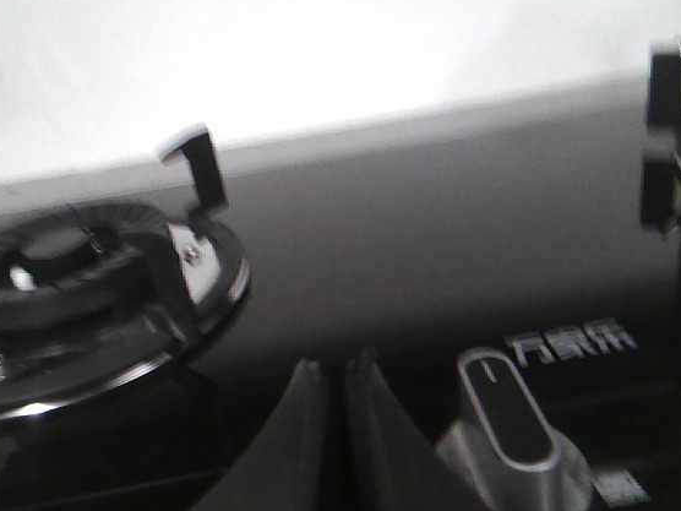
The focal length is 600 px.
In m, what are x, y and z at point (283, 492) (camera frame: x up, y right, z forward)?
(-0.026, -0.006, 0.069)

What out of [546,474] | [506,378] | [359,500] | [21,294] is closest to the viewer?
[359,500]

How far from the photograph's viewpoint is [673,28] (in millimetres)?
568

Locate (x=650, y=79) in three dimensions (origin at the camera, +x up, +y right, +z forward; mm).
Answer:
(107, 188, 366)

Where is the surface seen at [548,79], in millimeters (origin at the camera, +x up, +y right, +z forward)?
(168, 197, 573)

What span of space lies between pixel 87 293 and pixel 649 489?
0.23 meters

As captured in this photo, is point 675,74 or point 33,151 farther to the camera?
point 33,151

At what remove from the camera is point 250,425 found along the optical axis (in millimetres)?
224

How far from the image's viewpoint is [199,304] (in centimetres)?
28.6

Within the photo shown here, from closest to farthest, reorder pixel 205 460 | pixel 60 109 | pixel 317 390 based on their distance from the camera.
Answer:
1. pixel 317 390
2. pixel 205 460
3. pixel 60 109

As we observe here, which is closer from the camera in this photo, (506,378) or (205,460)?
(506,378)

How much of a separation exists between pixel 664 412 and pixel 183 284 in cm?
17.8

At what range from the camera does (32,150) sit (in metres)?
0.54

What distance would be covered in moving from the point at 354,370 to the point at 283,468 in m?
0.03

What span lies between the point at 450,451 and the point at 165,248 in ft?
0.42

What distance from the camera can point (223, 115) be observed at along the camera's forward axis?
21.41 inches

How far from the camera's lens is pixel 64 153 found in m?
0.54

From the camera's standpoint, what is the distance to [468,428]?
0.562 feet

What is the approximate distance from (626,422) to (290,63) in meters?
0.42

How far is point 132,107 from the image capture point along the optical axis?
531 millimetres

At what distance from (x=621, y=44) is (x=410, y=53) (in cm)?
20.2

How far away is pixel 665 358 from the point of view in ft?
0.73
